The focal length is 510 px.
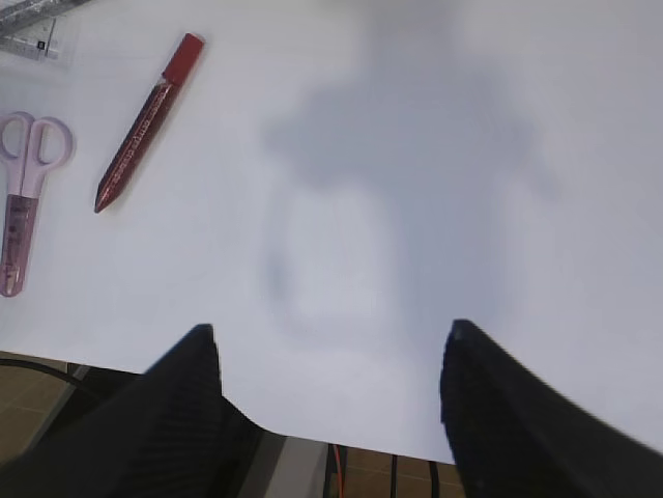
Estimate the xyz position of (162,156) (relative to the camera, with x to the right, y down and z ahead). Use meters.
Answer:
(-0.114, -0.049, 0.339)

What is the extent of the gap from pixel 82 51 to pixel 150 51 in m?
0.046

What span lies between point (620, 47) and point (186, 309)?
32.1cm

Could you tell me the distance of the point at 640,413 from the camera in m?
0.322

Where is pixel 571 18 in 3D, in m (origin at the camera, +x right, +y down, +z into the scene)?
(0.146, -0.130, 0.317)

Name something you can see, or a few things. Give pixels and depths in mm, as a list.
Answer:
- red glue pen [145, 125]: 328 mm
- pink scissors [26, 198]: 341 mm

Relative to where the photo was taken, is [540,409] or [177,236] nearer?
[540,409]

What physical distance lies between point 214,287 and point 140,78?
147 millimetres

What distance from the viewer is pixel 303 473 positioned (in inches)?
30.98

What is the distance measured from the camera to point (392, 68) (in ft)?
1.068

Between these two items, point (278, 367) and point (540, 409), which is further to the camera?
point (278, 367)

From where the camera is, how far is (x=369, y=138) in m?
0.328

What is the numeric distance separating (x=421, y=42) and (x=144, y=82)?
18.2cm

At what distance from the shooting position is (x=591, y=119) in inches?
12.52

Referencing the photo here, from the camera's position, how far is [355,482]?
3.430 feet

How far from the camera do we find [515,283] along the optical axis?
32.5 centimetres

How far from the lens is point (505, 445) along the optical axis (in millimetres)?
84

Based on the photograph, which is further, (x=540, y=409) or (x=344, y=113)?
(x=344, y=113)
